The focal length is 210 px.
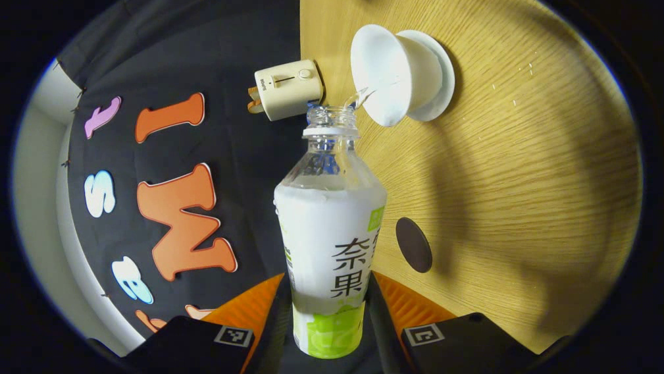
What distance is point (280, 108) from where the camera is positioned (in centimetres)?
49.5

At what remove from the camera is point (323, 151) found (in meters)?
0.092

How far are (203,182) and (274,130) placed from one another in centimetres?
28.4

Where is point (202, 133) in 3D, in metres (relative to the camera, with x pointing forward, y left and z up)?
(0.564, 0.414, 0.194)

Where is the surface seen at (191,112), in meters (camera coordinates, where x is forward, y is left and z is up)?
(0.545, 0.462, 0.280)

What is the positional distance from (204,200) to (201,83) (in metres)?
0.436

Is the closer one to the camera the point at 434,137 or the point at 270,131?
the point at 434,137

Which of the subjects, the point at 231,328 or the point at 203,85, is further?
the point at 203,85

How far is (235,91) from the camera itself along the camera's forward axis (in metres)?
0.545

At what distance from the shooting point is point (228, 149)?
0.590m

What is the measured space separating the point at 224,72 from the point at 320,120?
2.150 feet

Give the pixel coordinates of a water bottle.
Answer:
[330, 236]

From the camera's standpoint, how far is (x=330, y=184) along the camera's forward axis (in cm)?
8.4

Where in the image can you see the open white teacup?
(389, 75)

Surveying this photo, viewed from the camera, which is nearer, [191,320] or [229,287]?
[191,320]

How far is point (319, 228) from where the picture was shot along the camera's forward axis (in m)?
0.082

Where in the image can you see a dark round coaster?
(413,246)

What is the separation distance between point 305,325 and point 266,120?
0.628m

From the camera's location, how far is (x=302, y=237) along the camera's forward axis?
3.40 inches

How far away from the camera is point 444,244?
193 millimetres
